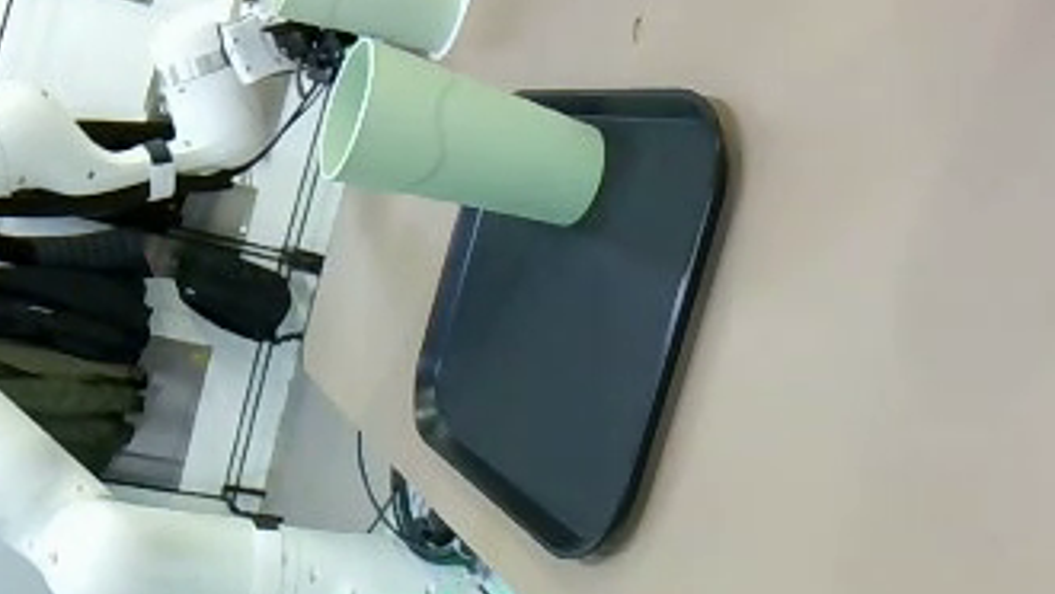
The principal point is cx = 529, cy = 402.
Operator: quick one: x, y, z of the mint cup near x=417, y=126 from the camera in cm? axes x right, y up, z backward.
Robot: -6.4, 16.4, -63.0
